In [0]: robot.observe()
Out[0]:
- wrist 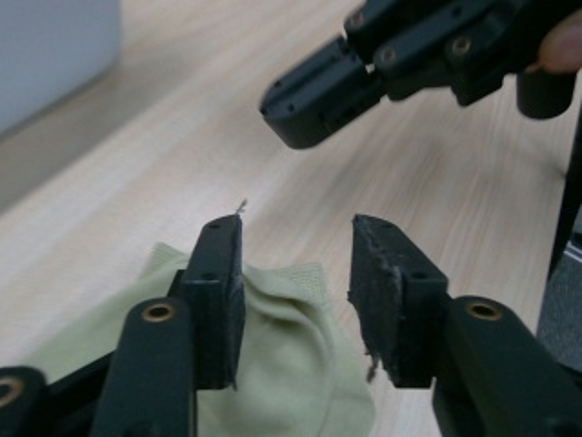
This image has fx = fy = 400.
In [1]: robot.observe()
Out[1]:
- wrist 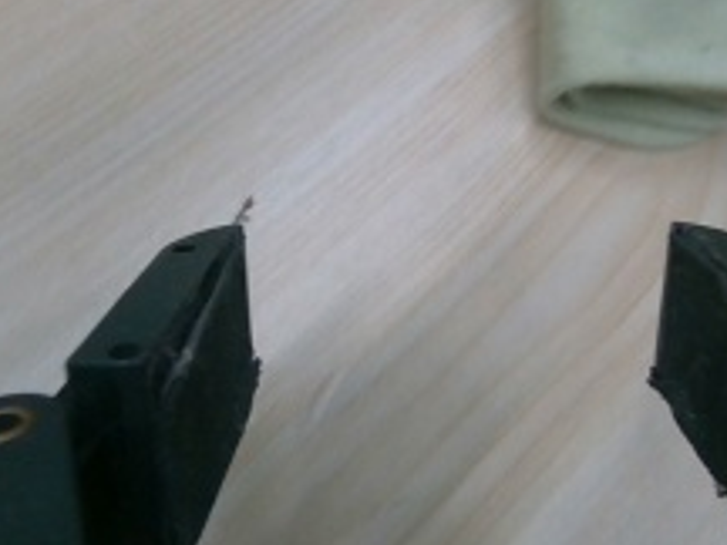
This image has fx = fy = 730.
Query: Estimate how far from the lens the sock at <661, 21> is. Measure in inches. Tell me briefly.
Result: That's 6.0 inches.
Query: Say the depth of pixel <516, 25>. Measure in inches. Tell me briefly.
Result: The camera is 6.6 inches from pixel <516, 25>.
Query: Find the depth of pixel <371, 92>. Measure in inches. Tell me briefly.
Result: I'd say 6.1 inches.
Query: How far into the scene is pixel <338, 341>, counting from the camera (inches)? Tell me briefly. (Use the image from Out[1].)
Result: I'd say 5.2 inches.
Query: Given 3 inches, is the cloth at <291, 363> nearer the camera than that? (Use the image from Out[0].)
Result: no
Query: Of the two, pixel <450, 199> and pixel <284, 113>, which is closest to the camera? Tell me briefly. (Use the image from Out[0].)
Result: Pixel <284, 113> sits closer.
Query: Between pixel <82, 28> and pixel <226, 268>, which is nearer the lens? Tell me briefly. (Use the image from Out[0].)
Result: Pixel <226, 268>, it seems.
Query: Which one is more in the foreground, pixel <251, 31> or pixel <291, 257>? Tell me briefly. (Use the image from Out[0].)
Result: Pixel <291, 257> is closer to the camera.
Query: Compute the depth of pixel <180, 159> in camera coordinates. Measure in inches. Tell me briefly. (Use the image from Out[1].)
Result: Somewhere near 5.6 inches.
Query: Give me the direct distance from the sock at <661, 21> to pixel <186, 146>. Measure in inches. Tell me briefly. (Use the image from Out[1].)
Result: It comes to 4.1 inches.
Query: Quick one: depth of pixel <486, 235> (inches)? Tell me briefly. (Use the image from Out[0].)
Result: Estimated at 8.8 inches.
